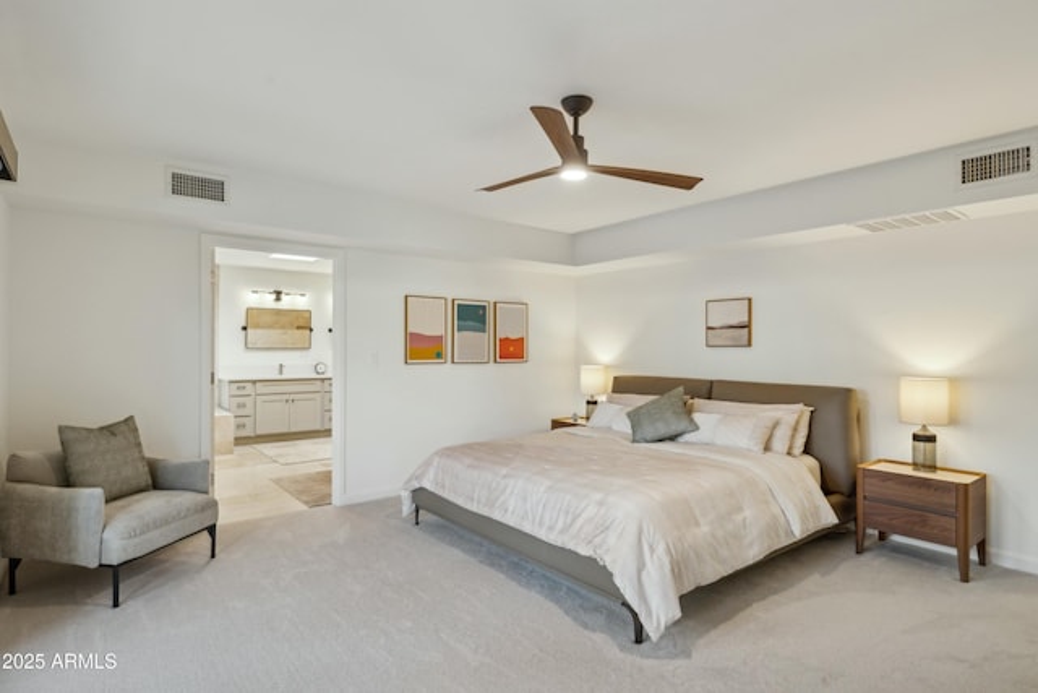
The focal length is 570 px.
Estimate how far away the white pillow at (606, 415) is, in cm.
527.7
